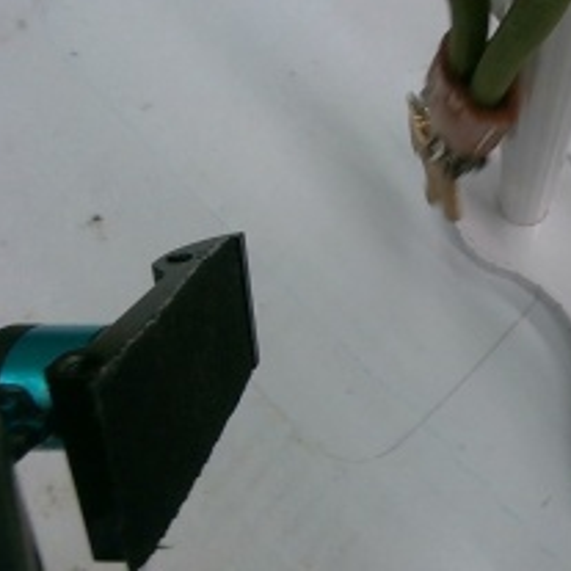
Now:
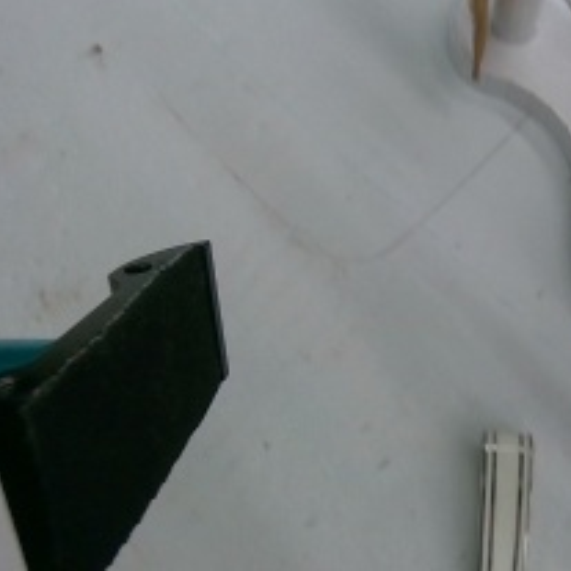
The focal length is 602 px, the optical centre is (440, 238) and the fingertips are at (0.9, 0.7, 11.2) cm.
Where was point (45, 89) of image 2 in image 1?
[46, 264]
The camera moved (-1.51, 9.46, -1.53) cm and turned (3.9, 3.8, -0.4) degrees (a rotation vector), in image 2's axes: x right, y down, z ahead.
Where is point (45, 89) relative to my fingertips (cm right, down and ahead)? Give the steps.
Match in image 1: (46, 264)
Lens distortion: small
Without the rotation = (46, 264) rotated by (-3.9, -3.8, 0.4) degrees = (-16, 304)
Shift in y = 304 − 89 = 215 px
Pixels from centre = 304 − 238 = 66 px
Depth = (focal length × move down − pixels from centre × move ahead) ÷ shift = (602 × 9.46 − 66 × (-1.53)) ÷ 215 = (5694.92 − (-100.98)) ÷ 215 = 5795.9 ÷ 215 = 27.0 cm
Right of the camera ≈ -18.0 cm
Down from the camera ≈ -6.8 cm
From the fingertips = (right, down, depth) − fingertips = (-18.0, -6.8, 27.0) − (0.9, 0.7, 11.2) = (-18.9, -7.5, 15.8) cm
Between the fingers? no
